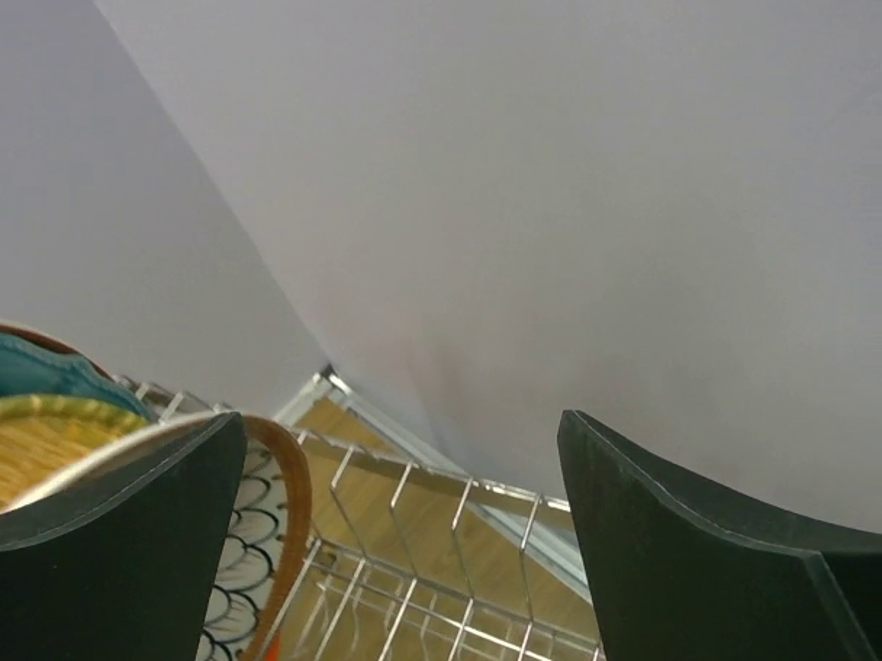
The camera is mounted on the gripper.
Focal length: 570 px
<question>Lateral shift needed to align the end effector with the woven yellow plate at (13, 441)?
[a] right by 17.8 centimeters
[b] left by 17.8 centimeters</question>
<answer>[b]</answer>
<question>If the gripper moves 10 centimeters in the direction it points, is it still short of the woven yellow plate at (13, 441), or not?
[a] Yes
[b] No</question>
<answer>[b]</answer>
